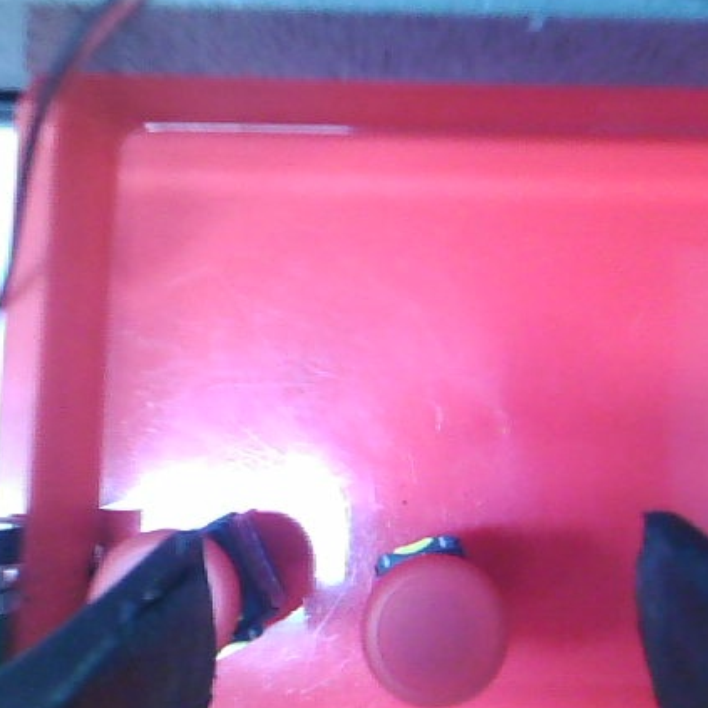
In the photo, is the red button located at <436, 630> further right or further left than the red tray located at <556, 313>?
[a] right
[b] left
[b] left
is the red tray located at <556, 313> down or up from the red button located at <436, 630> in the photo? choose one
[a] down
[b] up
[b] up
